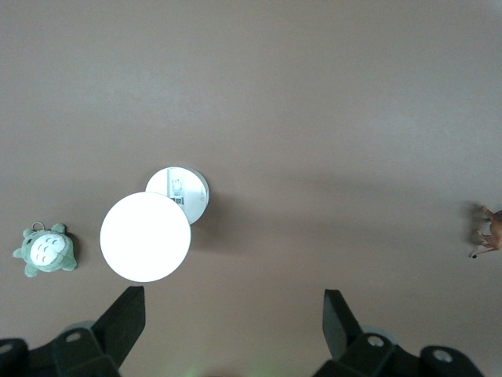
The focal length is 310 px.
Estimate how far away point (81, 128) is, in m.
0.585
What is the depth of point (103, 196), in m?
0.611
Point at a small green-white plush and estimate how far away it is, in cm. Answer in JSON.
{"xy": [45, 250], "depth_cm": 57.0}
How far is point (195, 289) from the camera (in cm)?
65.3
